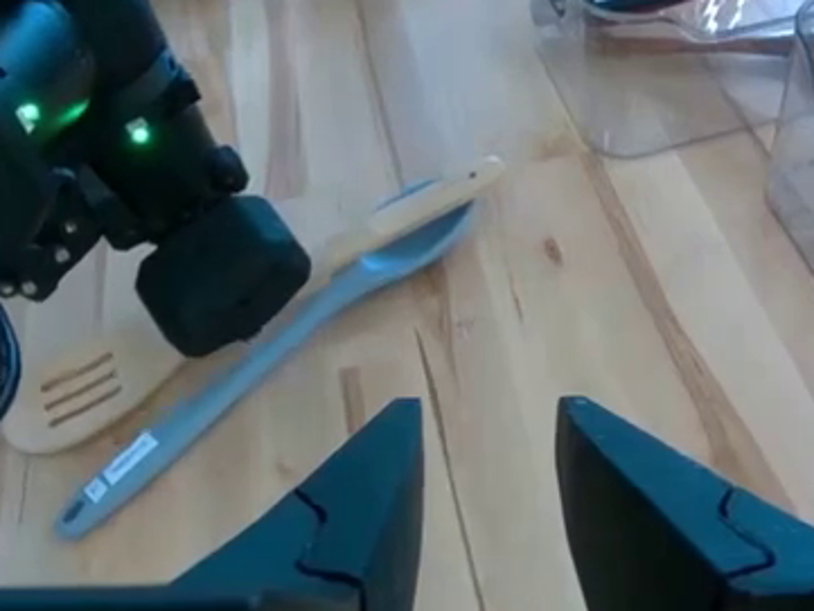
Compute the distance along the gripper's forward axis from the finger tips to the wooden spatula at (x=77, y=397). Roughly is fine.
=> 254 mm
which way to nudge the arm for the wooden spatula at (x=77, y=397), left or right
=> left
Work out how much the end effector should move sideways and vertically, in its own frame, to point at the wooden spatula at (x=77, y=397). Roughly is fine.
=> left: 201 mm / down: 126 mm
